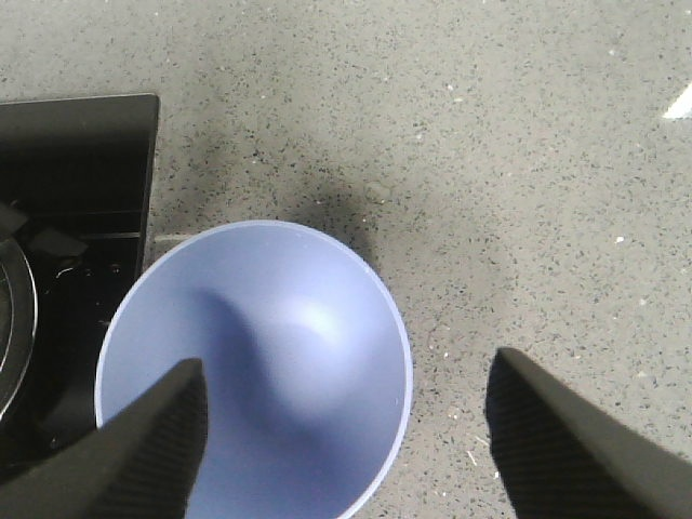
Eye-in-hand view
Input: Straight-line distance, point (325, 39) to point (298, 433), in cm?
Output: ~27.1 cm
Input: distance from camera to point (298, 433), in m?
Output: ~0.294 m
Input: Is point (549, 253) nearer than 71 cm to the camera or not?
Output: Yes
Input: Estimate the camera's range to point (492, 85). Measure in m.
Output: ~0.362 m
